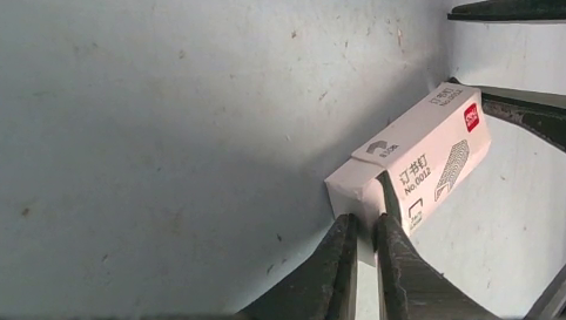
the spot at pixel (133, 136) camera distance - 0.10 meters
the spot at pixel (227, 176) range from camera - 0.12 meters
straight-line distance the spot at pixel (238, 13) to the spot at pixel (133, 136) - 0.04 meters
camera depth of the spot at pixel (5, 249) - 0.09 meters
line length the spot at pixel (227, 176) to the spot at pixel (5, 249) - 0.05 meters
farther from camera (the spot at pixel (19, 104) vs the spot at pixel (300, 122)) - the spot at pixel (300, 122)
